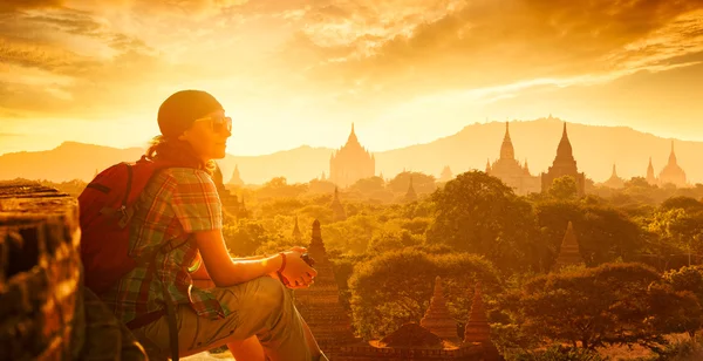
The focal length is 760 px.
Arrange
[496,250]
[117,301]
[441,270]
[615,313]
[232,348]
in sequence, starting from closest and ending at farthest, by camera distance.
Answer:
[117,301] → [232,348] → [615,313] → [441,270] → [496,250]

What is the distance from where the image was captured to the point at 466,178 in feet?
149

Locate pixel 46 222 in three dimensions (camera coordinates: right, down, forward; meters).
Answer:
(-0.81, 0.11, 2.02)

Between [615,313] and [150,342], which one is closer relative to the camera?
[150,342]

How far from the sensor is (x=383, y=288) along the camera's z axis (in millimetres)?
31453

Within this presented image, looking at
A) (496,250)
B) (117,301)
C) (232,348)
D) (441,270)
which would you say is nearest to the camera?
(117,301)

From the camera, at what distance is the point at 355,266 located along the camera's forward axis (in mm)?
34406

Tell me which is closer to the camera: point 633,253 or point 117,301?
point 117,301

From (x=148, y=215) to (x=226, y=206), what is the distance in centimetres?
5894

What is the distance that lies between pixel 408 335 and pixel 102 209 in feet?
51.5

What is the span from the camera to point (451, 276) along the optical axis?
31.7m

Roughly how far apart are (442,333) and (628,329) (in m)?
8.75

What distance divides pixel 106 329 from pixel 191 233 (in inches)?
32.6

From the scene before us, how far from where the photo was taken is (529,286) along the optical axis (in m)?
28.3

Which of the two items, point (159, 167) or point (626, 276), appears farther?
point (626, 276)

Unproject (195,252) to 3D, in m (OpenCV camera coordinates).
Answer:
(-0.67, 0.31, 3.22)

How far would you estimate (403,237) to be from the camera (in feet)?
148

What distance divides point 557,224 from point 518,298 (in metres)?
20.2

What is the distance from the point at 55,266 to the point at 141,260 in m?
0.96

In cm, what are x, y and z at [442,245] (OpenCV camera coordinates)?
(454, 325, 3781)

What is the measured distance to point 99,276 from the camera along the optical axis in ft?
9.50

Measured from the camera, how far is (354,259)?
38875 millimetres

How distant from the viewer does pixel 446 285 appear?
104 ft
